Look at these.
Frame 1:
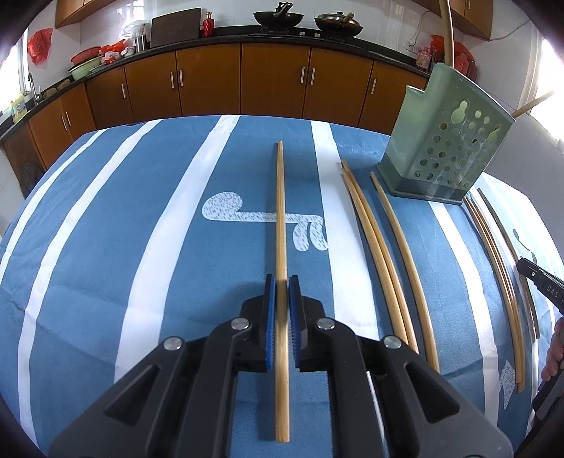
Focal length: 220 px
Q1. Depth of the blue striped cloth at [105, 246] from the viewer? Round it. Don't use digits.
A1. Thirteen centimetres.

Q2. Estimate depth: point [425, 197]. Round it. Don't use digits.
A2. Twenty centimetres.

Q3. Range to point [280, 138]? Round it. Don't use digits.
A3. Twenty-five centimetres.

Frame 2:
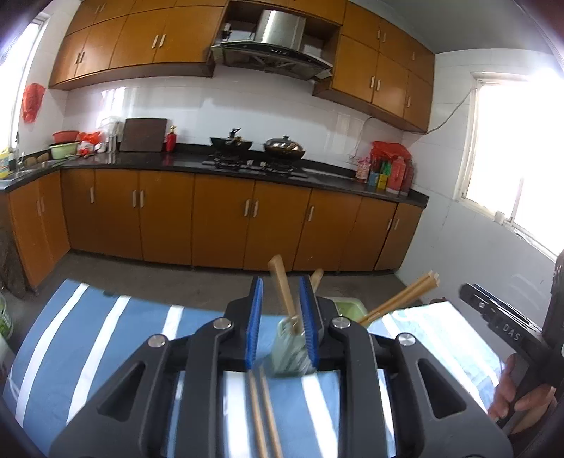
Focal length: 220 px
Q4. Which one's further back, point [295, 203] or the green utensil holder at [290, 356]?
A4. Point [295, 203].

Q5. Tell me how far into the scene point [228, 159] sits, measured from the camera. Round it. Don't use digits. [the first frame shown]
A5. Twenty-one centimetres.

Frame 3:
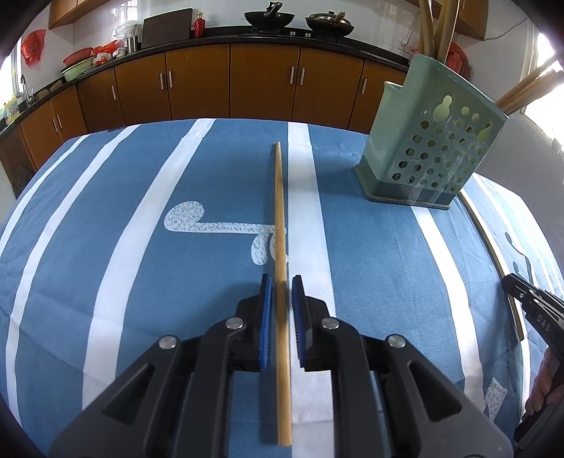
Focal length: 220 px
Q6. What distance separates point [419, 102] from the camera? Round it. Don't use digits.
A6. Eleven centimetres.

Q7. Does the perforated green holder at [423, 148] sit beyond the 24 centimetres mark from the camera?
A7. No.

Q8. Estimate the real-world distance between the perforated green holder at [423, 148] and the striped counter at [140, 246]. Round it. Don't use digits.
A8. Twenty-four centimetres.

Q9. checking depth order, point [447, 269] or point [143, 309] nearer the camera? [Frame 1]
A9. Point [143, 309].

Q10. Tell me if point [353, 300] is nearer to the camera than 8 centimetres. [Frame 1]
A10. No.

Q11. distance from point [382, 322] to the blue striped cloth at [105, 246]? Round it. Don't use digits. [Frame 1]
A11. Twenty-one centimetres.

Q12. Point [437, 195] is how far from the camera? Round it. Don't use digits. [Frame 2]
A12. One hundred fifty-six centimetres.

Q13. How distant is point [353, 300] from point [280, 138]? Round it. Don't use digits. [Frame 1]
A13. Twenty centimetres.

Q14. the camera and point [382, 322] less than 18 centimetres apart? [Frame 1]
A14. Yes.

